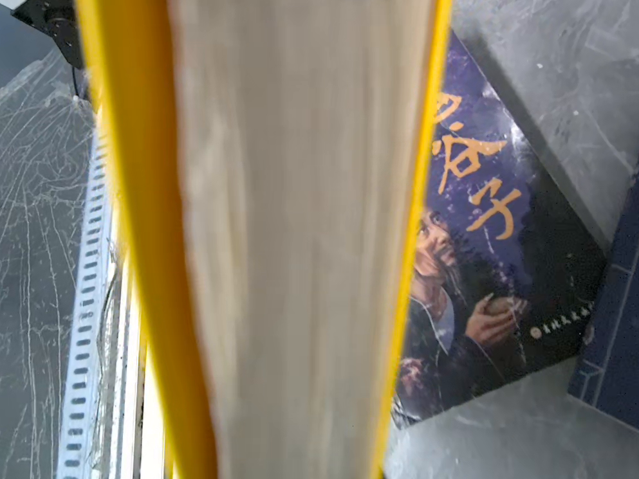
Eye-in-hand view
For the spot at (7, 170) versus the spot at (29, 311), closer to the camera is the spot at (29, 311).
Taking depth into account, the spot at (570, 430) and the spot at (544, 277) are 7.5 centimetres apart.
Compared with the spot at (544, 277), the spot at (59, 90) is farther from the lens by 23.8 centimetres.
Between the spot at (7, 170) and the spot at (29, 311), the distance is 18.4 centimetres.
